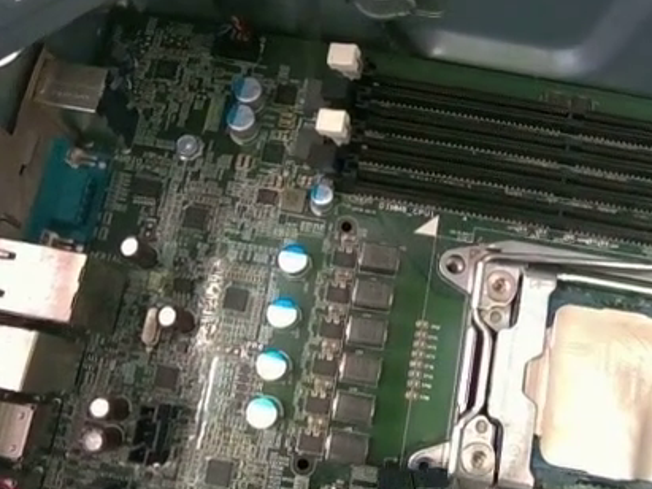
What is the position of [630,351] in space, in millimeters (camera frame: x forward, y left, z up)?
(162, -82, -29)

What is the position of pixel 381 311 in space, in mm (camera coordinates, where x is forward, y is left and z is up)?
(172, -15, -19)

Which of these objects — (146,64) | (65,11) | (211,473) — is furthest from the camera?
(146,64)

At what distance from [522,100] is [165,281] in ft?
0.382

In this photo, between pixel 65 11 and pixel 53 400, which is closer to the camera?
pixel 65 11

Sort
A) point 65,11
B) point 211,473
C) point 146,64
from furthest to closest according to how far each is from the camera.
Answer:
point 146,64 > point 211,473 > point 65,11

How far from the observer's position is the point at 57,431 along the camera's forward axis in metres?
0.168

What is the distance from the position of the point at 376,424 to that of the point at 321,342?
27mm

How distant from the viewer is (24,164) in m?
0.166

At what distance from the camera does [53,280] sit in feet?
0.497

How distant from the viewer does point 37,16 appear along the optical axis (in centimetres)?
13.6

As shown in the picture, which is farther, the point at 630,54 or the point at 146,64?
the point at 146,64

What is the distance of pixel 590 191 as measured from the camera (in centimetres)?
17.8

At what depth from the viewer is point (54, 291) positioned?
15.1 centimetres

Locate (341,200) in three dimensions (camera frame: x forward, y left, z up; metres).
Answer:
(0.183, -0.005, 0.013)

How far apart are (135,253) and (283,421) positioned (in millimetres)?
59

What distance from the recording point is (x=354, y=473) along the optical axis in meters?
0.166

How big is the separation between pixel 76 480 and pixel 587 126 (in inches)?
6.75

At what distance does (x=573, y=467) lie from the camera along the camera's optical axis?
0.157 meters

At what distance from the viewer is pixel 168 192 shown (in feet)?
0.610

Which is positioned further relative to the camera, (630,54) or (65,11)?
(630,54)

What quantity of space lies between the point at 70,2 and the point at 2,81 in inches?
1.17
